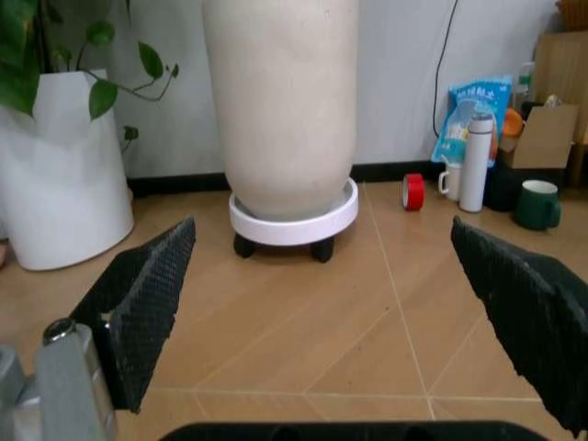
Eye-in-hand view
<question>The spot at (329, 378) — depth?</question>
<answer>Estimated at 52.6 centimeters.</answer>
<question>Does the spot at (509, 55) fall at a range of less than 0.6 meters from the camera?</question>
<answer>nope</answer>
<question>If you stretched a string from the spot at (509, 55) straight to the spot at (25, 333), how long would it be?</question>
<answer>About 159.9 centimeters apart.</answer>
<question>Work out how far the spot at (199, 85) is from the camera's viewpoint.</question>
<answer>That's 119.0 centimeters.</answer>
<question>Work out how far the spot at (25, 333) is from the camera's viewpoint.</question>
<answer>68.6 centimeters from the camera.</answer>
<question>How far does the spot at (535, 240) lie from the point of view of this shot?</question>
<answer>It's about 80.6 centimeters away.</answer>
